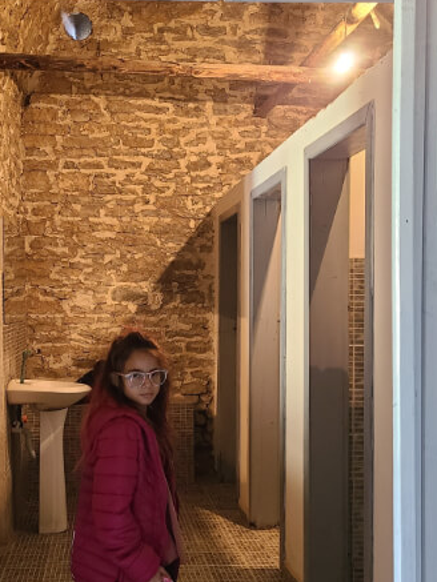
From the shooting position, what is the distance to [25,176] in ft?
18.2

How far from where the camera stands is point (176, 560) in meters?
2.11

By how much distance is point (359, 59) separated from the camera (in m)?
4.91

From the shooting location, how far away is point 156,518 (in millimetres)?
1972

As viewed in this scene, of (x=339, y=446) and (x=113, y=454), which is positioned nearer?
(x=113, y=454)

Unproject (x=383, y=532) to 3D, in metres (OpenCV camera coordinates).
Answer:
(0.62, 0.92, 2.48)

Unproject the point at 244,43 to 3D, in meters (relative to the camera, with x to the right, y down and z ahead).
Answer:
(0.24, -2.37, 6.18)

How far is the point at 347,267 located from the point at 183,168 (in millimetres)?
2883

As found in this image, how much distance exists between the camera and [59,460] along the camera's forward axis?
4313 mm

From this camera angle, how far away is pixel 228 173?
6035 mm

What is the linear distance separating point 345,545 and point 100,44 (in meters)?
4.67

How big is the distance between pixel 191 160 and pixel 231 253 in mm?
1016

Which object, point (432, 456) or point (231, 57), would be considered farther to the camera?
point (231, 57)

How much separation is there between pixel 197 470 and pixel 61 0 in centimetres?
422

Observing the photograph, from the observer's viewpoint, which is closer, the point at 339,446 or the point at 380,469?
the point at 380,469

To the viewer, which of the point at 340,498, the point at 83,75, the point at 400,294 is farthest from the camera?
the point at 83,75

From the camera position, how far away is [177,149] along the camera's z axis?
592 centimetres

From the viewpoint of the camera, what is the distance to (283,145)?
12.3 feet

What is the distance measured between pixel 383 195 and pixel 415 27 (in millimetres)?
1010

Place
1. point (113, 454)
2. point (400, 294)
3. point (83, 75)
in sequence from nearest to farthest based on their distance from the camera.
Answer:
point (400, 294), point (113, 454), point (83, 75)

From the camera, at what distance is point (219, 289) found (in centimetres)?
563

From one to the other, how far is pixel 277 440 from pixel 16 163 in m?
3.06

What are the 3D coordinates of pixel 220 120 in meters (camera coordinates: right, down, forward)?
(0.01, -1.60, 6.03)
